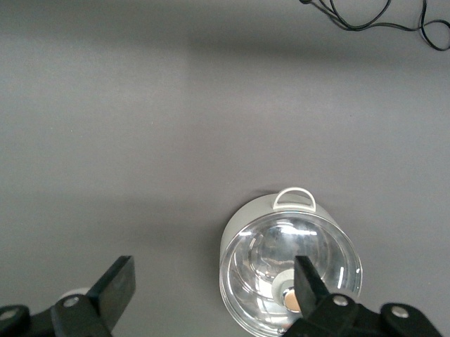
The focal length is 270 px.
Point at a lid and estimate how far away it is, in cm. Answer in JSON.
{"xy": [256, 262], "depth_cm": 57.1}
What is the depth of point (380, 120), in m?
0.548
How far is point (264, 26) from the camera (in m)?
0.529
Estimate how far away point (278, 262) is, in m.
0.575
